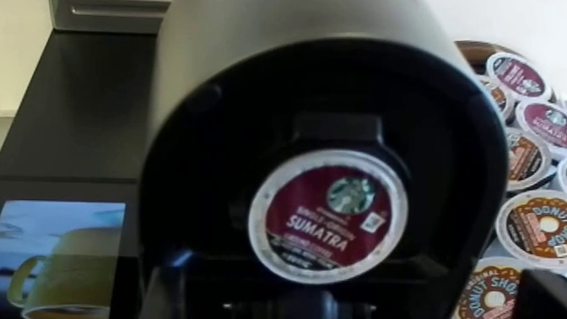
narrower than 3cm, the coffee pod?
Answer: no
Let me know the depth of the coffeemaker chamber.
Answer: 19.5cm
